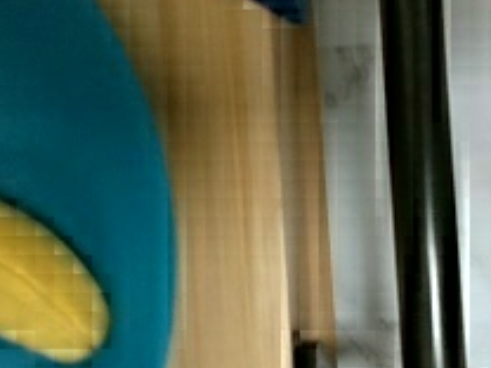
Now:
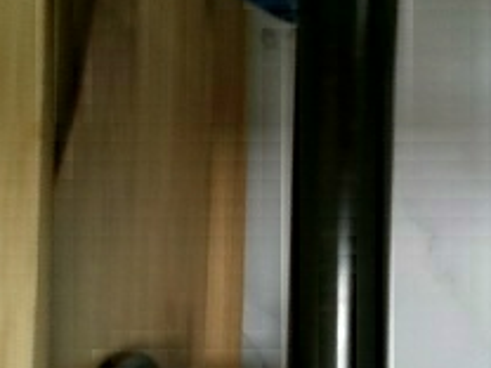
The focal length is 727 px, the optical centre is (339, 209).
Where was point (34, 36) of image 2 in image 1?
[269, 148]
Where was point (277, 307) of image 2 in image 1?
[356, 296]
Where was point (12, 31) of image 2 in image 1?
[257, 147]
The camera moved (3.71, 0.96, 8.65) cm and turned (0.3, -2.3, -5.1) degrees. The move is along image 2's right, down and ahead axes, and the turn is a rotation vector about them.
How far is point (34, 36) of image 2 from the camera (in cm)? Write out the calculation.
Same point in image 1: (269, 148)
Lens distortion: small
Without the rotation = (269, 148) rotated by (-0.3, 2.3, 5.1) degrees = (304, 147)
Parallax in x = 304 - 34 = 270 px
Pixels from centre = 304 - 339 = -35 px
Depth = (focal length * move right - pixels from centre * move ahead) / parallax = (727 * 3.71 - (-35) * 8.65) / 270 = (2697.17 - (-302.75)) / 270 = 2999.92 / 270 = 11.1 cm
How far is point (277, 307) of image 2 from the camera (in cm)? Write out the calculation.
Same point in image 1: (356, 296)
Lens distortion: small
Without the rotation = (356, 296) rotated by (-0.3, 2.3, 5.1) degrees = (377, 302)
Parallax in x = 377 - 277 = 100 px
Pixels from centre = 377 - 339 = 38 px
Depth = (focal length * move right - pixels from centre * move ahead) / parallax = (727 * 3.71 - 38 * 8.65) / 100 = (2697.17 - 328.7) / 100 = 2368.47 / 100 = 23.7 cm
